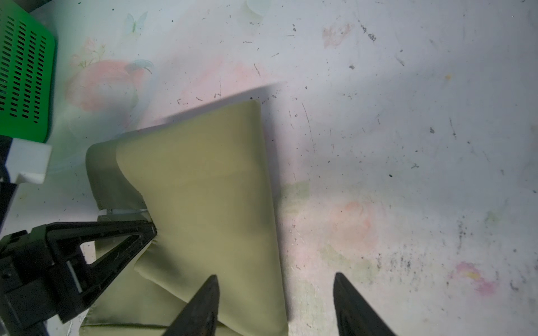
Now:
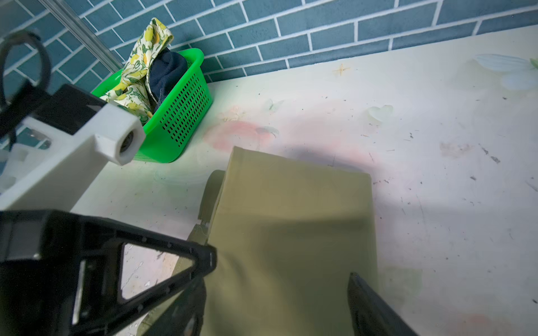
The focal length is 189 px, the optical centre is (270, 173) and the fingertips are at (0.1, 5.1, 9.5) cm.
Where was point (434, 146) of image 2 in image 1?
[316, 36]
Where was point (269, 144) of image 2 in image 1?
[146, 85]
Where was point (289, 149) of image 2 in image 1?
[170, 85]
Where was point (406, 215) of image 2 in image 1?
[294, 129]
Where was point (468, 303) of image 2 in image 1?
[344, 195]
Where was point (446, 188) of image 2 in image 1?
[328, 86]
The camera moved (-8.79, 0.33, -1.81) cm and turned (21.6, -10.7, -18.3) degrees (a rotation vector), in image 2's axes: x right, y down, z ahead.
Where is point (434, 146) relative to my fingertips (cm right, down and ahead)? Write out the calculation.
Match in image 1: (316, 36)
Lens distortion: small
Corrected for the turn = (316, 36) rotated by (-21.6, 10.7, 18.3) degrees = (372, 141)
Disparity in x = 372 - 434 = -62 px
Pixels from centre = 372 - 270 = 102 px
Depth = (focal length * move right - pixels from centre * move ahead) / disparity = (189 * (-8.79) - 102 * (-1.81)) / (-62) = (-1661.31 - (-184.62)) / (-62) = -1476.69 / (-62) = 23.8 cm
Right of the camera ≈ 20.6 cm
Down from the camera ≈ -3.2 cm
Offset = (right, down, depth) - fingertips = (20.6, -3.2, 23.8) - (0.1, 5.1, 9.5) = (20.5, -8.3, 14.3) cm
Would the fingertips close on that exact spot? no
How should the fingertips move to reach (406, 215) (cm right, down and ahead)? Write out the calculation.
Match in image 1: (294, 129)
Lens distortion: small
Corrected for the turn = (294, 129) rotated by (-21.6, 10.7, 18.3) degrees = (332, 216)
Disparity in x = 332 - 406 = -74 px
Pixels from centre = 332 - 270 = 62 px
Depth = (focal length * move right - pixels from centre * move ahead) / disparity = (189 * (-8.79) - 62 * (-1.81)) / (-74) = (-1661.31 - (-112.22)) / (-74) = -1549.09 / (-74) = 20.9 cm
Right of the camera ≈ 15.0 cm
Down from the camera ≈ 4.3 cm
Offset = (right, down, depth) - fingertips = (15.0, 4.3, 20.9) - (0.1, 5.1, 9.5) = (14.9, -0.8, 11.4) cm
Would the fingertips close on that exact spot? no
